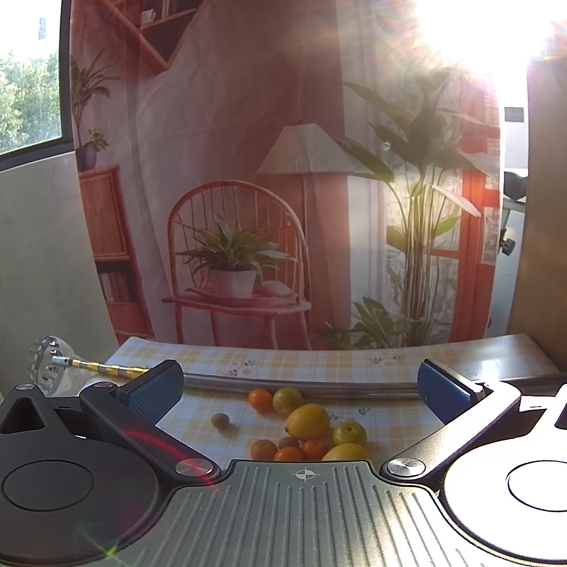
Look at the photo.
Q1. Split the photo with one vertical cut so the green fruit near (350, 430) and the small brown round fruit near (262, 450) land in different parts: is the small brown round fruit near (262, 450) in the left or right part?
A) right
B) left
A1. B

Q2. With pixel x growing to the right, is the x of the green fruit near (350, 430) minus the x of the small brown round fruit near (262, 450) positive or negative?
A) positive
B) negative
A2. A

